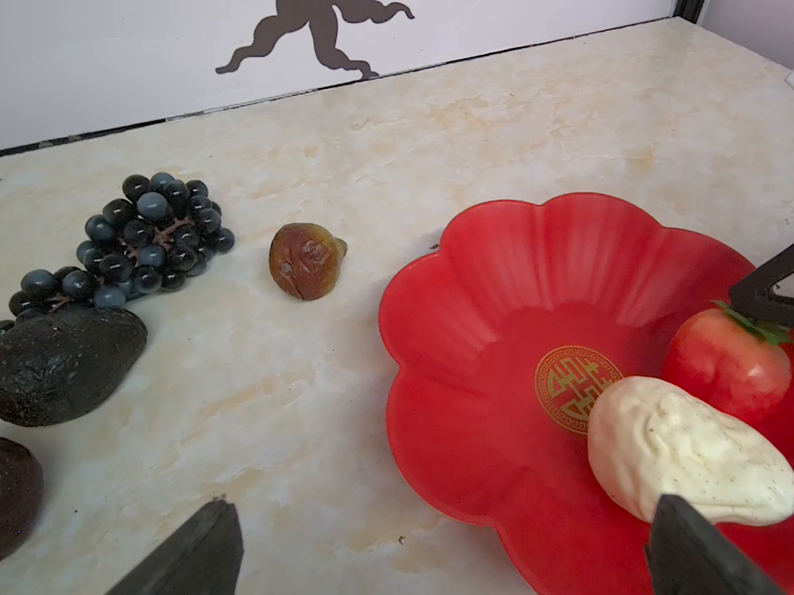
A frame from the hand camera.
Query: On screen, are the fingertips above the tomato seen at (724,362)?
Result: no
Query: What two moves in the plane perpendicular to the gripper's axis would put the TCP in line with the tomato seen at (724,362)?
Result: 0.155 m to the right, 0.070 m down
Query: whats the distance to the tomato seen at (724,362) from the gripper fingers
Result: ~0.219 m
